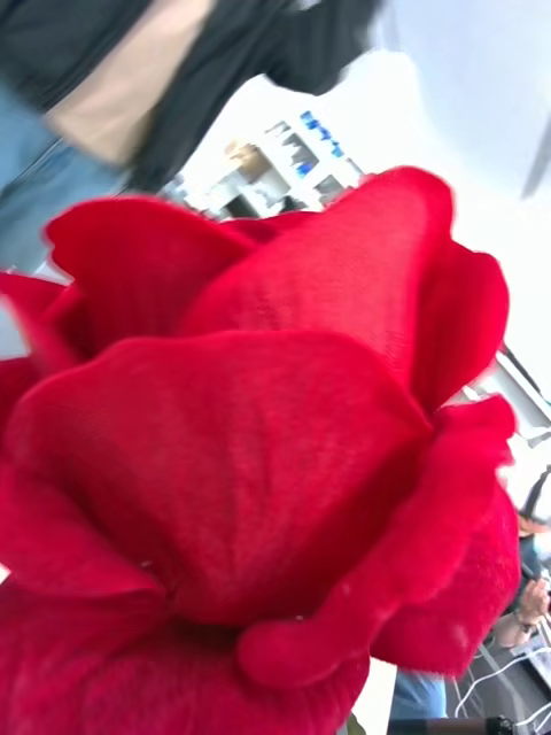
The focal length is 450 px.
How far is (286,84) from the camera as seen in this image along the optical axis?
83.5 cm

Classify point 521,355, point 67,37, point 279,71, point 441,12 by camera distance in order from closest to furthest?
point 67,37 → point 279,71 → point 441,12 → point 521,355

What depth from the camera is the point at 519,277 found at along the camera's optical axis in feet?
16.72

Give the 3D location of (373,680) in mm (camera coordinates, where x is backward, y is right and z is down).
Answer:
(-833, 188, 586)

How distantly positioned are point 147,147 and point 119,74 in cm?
12.4

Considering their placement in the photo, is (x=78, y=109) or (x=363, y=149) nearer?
(x=78, y=109)

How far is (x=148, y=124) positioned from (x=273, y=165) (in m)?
5.46

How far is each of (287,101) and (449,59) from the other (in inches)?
118.53

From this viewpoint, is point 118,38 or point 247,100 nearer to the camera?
point 118,38

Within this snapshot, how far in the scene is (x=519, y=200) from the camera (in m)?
3.82

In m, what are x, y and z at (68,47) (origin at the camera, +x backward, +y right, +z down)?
(-0.653, -0.300, -0.470)

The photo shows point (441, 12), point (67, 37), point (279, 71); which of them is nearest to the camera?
point (67, 37)

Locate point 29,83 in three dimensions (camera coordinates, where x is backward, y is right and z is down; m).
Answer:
(-0.671, -0.367, -0.429)

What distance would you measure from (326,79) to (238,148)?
5.61m

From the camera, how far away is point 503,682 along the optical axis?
3.67 metres

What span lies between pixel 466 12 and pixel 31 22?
2876 millimetres

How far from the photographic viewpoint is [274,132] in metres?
5.71

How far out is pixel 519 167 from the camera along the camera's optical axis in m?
3.43

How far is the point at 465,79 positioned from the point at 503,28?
0.66 metres

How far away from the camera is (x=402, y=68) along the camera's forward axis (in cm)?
363.1

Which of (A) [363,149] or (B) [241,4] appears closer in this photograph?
(B) [241,4]

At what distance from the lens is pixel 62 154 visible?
0.76m

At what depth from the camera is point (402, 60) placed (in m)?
3.54
